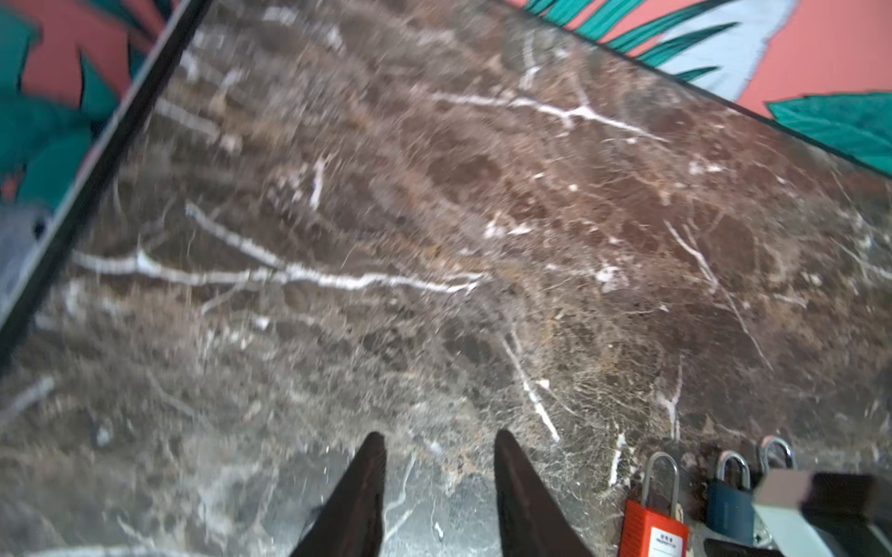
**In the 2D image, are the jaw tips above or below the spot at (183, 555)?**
above

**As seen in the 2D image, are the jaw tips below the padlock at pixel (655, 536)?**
no

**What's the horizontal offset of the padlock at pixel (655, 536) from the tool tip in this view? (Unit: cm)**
right 16.2

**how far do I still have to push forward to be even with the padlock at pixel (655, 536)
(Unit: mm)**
59

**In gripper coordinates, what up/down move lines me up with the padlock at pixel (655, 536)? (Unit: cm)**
down 17.9

